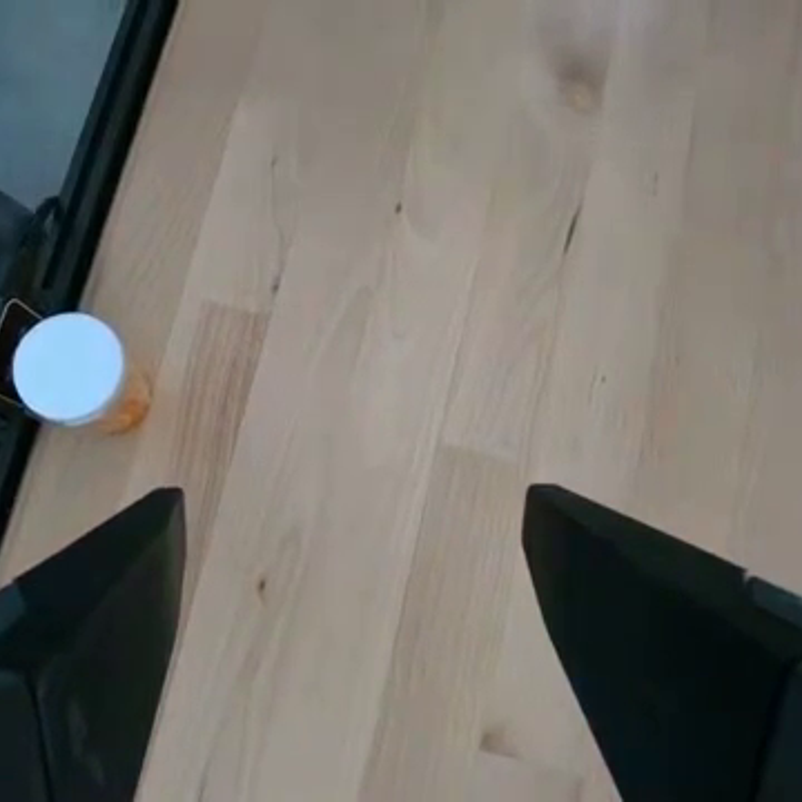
Query: What gripper opening do I need for the white cap (cm)?
Result: 4.6 centimeters
Query: Report the depth value at the white cap. [cm]
Result: 29.4 centimeters
